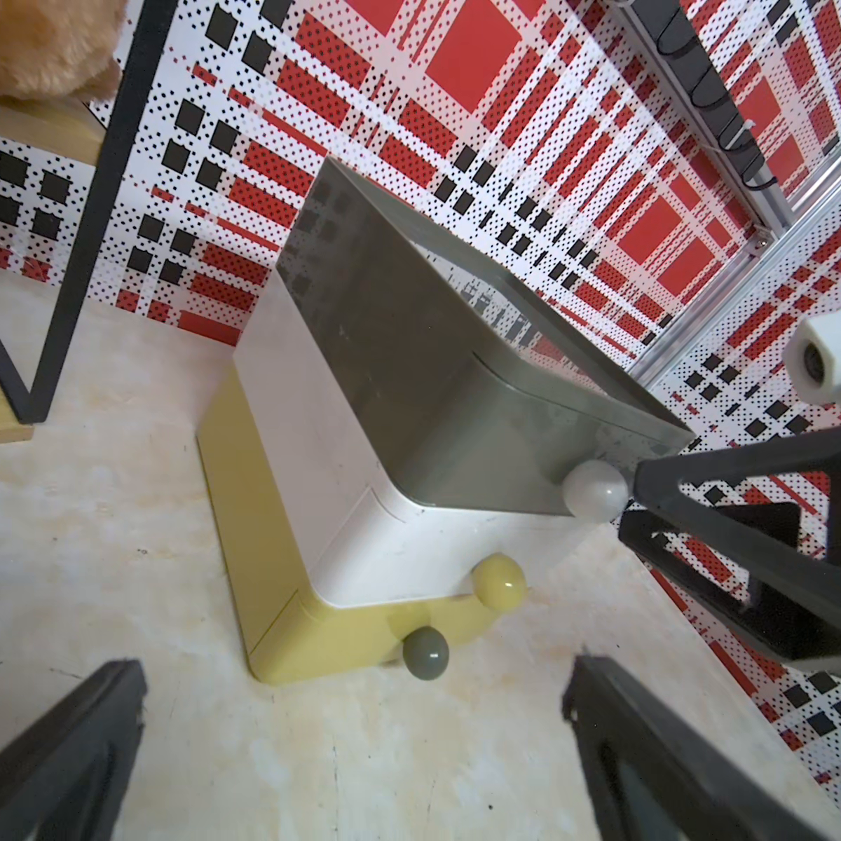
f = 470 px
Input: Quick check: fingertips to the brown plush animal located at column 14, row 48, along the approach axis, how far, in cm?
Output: ~11.6 cm
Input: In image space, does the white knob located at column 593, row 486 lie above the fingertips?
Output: yes
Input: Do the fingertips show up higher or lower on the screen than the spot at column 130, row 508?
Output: lower
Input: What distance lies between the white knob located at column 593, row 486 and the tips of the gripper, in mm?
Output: ~167 mm
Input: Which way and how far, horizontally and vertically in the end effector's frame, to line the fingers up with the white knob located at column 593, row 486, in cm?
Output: 11.0 cm right, 3.8 cm down
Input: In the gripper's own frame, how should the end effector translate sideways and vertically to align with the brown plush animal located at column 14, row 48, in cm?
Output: 10.6 cm left, 11.7 cm up
